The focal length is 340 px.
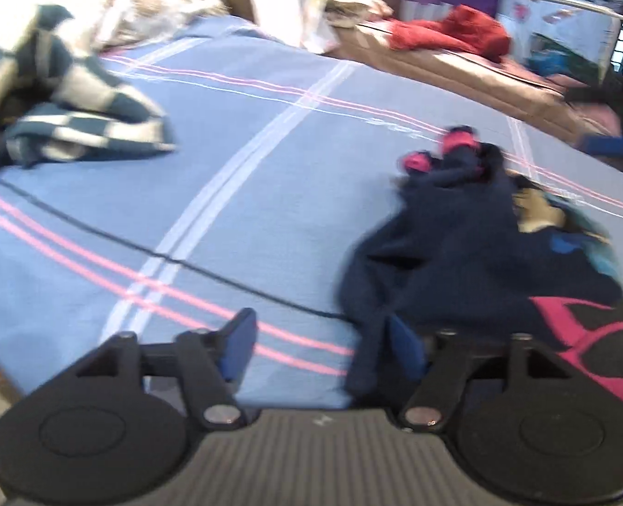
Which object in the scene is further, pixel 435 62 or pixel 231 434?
pixel 435 62

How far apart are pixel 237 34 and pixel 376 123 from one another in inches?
18.18

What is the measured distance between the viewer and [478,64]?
1058 millimetres

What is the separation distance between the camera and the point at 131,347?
83 mm

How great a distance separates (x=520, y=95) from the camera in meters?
1.041

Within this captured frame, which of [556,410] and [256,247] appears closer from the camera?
[556,410]

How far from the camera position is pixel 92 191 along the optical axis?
0.853 ft

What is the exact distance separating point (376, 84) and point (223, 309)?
0.503 m

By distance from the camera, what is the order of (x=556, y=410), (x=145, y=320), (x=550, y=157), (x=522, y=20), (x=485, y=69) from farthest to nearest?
(x=522, y=20)
(x=485, y=69)
(x=550, y=157)
(x=145, y=320)
(x=556, y=410)

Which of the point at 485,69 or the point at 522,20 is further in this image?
the point at 522,20

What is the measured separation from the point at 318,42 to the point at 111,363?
134.3cm

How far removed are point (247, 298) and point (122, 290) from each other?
0.286 feet

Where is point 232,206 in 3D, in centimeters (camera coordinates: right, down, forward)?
(-6.5, -3.7, 27.3)

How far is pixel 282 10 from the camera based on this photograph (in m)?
0.856

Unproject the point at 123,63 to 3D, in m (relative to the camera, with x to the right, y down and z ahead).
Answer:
(-0.347, -0.338, 0.483)

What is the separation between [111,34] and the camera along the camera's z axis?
0.447 meters

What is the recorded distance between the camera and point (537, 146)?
1.609 feet

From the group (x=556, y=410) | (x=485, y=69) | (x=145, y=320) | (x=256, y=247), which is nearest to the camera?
(x=556, y=410)

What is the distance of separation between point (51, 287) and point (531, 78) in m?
1.609

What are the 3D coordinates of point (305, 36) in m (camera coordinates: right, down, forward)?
(-0.027, -0.783, 1.066)

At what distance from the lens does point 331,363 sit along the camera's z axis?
19.5cm

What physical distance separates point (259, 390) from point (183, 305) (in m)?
0.071

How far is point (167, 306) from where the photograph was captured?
0.203m
